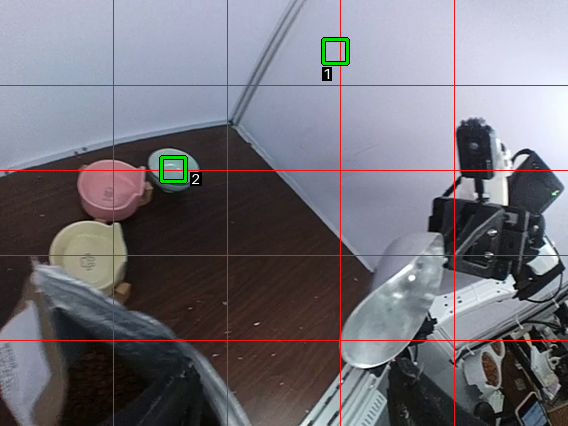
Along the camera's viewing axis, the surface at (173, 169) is 61.3 centimetres out.
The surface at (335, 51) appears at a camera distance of 68.9 centimetres.
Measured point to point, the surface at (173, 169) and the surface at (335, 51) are 50.5 centimetres apart.
